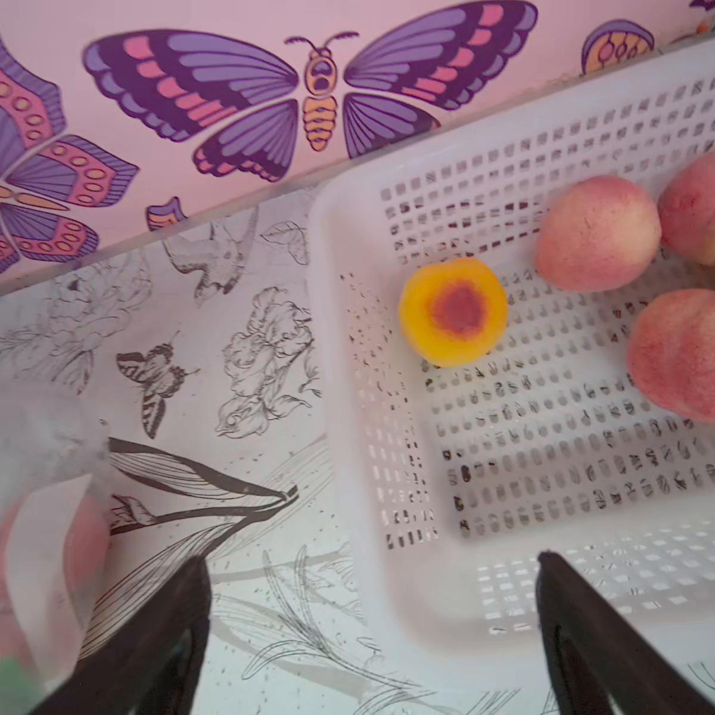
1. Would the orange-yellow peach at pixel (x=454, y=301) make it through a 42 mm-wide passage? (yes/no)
No
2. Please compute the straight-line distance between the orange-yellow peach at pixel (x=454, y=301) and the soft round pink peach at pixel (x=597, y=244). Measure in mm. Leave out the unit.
93
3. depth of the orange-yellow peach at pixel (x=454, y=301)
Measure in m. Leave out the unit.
0.254
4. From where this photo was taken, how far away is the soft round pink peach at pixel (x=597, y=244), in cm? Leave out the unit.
24.8
